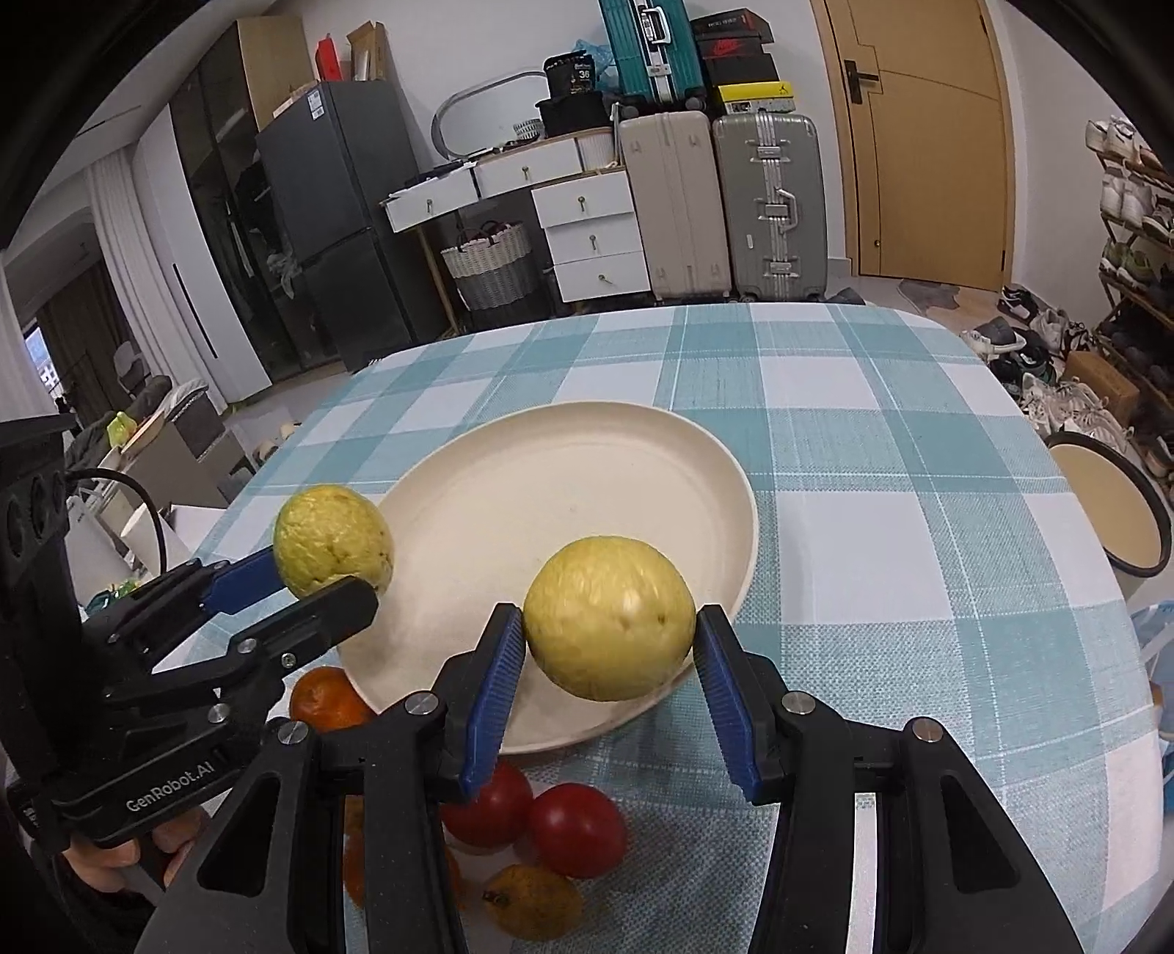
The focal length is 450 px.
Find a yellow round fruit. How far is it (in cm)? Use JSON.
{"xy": [610, 617], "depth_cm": 10.2}
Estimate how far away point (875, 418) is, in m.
0.238
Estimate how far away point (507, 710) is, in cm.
9.5
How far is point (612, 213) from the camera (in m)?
1.317
